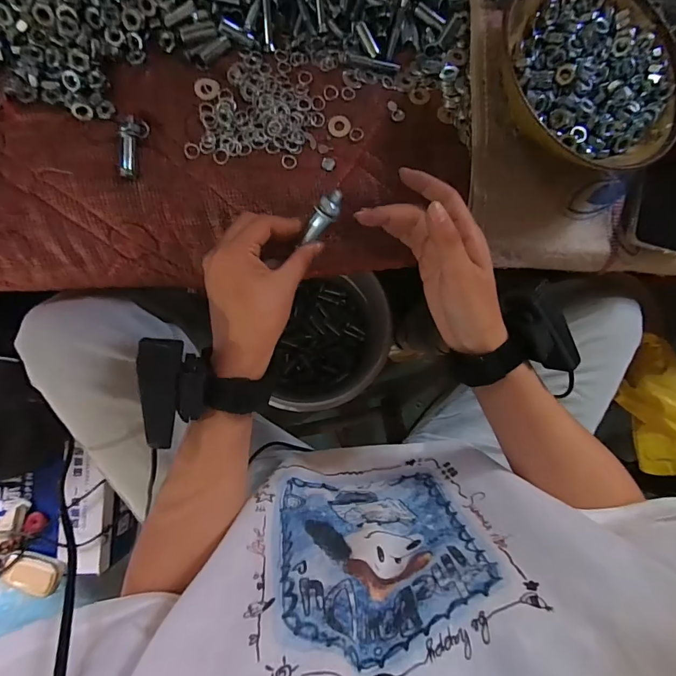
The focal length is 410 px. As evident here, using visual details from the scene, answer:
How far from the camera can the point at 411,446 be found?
0.441 m

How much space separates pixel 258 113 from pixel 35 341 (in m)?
0.300

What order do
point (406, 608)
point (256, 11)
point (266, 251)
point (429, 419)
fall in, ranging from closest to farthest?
point (406, 608) < point (266, 251) < point (256, 11) < point (429, 419)

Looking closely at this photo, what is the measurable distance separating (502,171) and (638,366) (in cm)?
44.7

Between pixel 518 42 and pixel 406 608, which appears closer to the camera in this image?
pixel 406 608

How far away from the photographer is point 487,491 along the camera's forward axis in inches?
12.61

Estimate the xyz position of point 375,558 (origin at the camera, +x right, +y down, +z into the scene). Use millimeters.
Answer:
(27, 148, 284)

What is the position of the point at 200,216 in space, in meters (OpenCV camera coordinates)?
(-0.128, -0.116, 0.396)

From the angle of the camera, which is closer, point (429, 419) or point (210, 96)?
point (210, 96)

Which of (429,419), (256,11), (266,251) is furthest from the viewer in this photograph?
(429,419)

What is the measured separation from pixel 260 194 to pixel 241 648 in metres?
0.336

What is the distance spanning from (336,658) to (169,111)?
1.415 feet

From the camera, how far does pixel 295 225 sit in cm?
31.7

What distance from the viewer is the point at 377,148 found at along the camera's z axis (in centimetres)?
39.4

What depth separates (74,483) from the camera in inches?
22.56

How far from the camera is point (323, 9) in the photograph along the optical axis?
15.39 inches

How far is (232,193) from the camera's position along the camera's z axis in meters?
0.389

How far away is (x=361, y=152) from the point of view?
39.5 cm

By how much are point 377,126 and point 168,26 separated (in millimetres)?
213

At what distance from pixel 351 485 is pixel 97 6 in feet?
1.579

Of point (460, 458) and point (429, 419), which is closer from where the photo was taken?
point (460, 458)

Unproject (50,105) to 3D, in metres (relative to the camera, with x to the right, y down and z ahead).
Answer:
(-0.252, -0.207, 0.375)

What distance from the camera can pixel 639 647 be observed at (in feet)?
0.566
